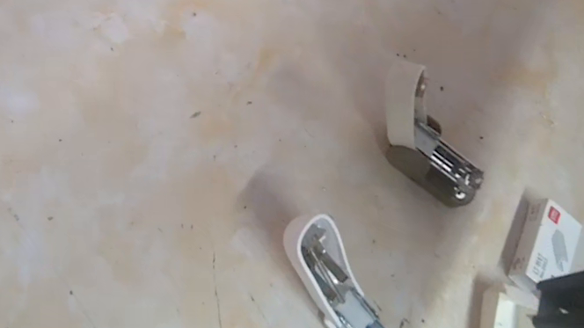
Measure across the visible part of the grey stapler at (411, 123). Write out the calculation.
Actual span ≈ 8.6 cm
Endpoints: (386, 78), (458, 206)
Apparent span = √((458 - 386)² + (206 - 78)²) = 147 px
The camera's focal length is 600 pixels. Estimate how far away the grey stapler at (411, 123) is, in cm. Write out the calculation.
Depth = focal length · actual span / apparent span = 600 · 8.6 / 147 = 35.1 cm
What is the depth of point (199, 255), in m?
0.313
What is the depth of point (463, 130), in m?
0.397
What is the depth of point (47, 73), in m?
0.313
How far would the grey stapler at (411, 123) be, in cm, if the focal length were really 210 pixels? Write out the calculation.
Depth = focal length · actual span / apparent span = 210 · 8.6 / 147 = 12.3 cm
